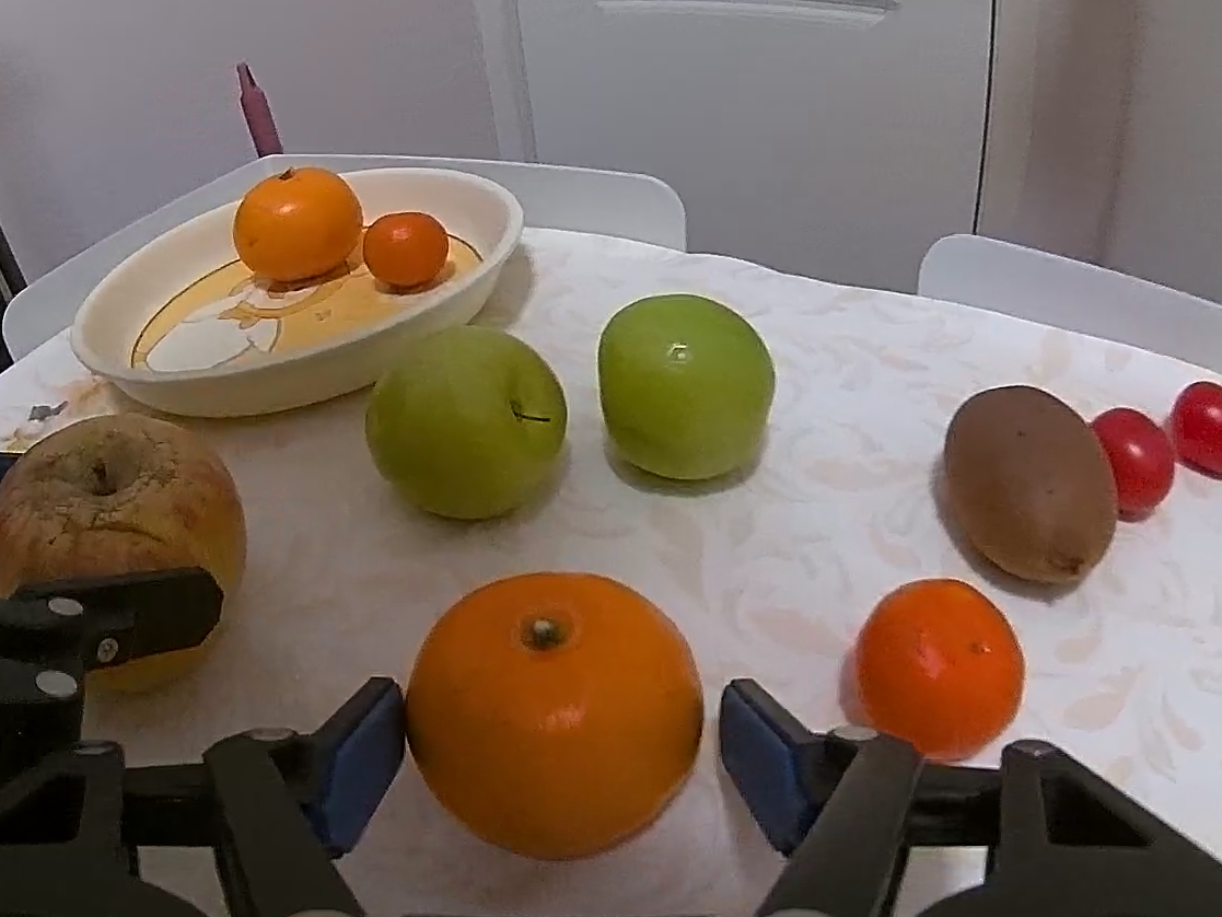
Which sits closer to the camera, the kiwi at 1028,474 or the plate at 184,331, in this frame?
kiwi

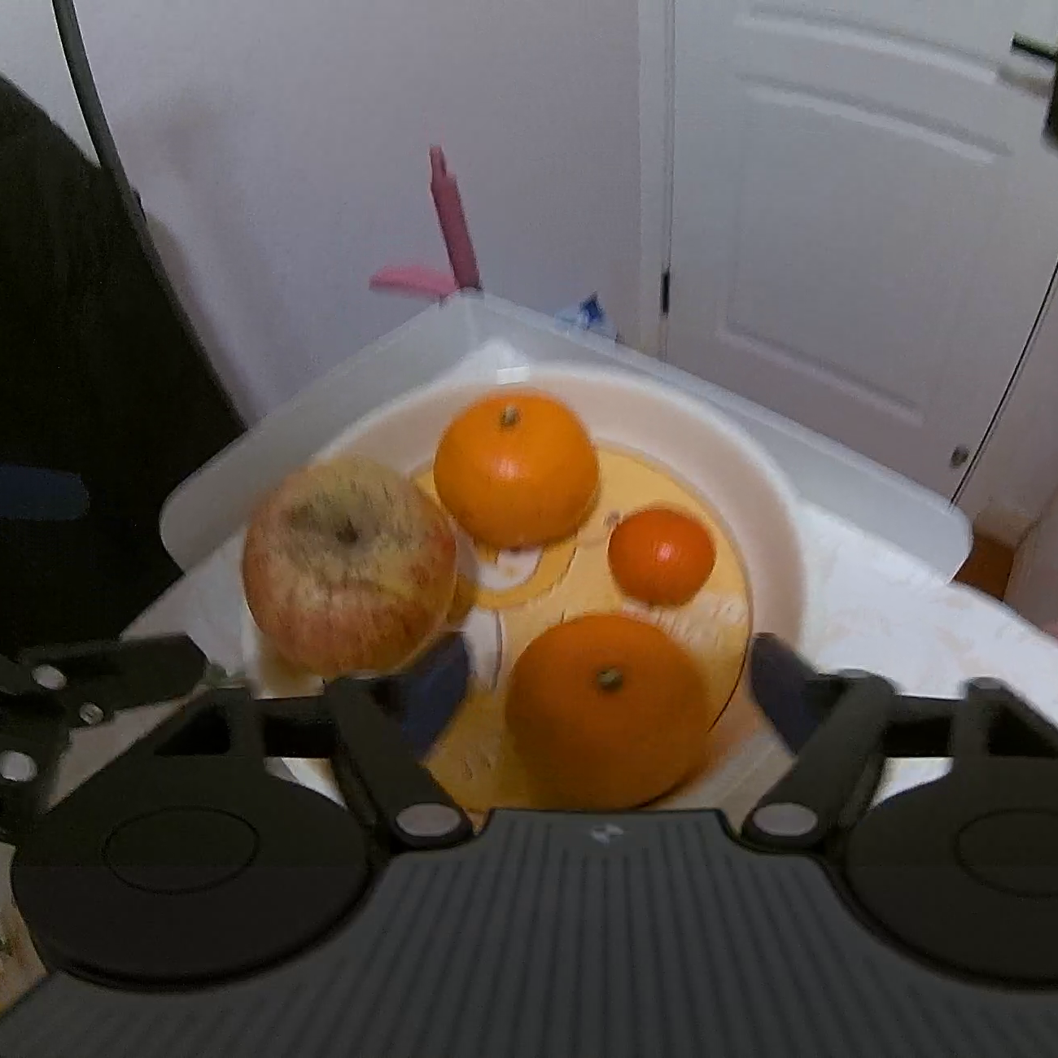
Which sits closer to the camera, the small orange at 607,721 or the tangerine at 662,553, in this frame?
small orange

